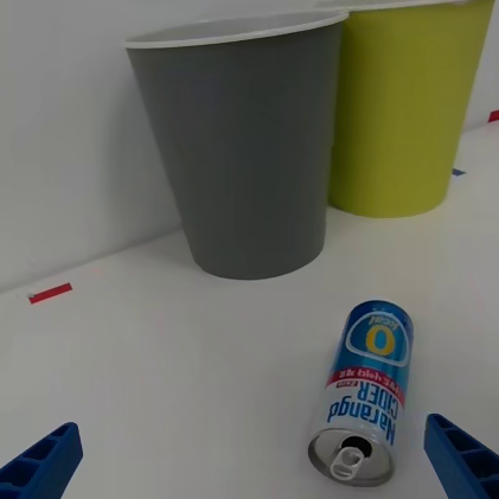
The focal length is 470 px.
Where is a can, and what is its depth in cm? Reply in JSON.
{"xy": [366, 389], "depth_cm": 28.2}
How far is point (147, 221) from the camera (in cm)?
58.5
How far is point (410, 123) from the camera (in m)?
0.511
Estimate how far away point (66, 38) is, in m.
0.450
